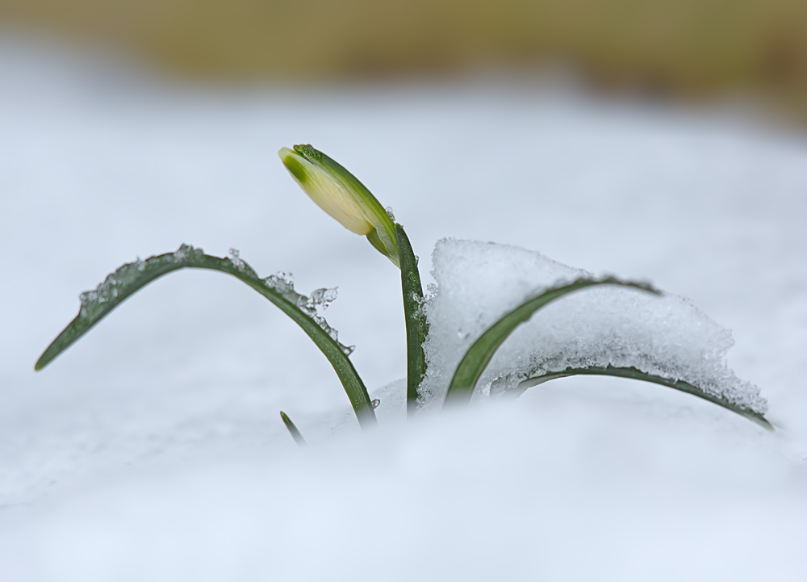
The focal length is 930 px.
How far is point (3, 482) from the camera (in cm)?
20.1
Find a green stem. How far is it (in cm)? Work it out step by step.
Location: (411, 319)
Edges: (400, 225), (413, 412)
Span in the image = sqrt((413 - 400)^2 + (412 - 225)^2) = 187 px
Physical span: about 3.4 cm
Depth = focal length * physical span / span in the image = 930 * 3.4 / 187 = 16.9 cm
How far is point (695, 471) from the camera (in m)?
0.159
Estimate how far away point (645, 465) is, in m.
0.158
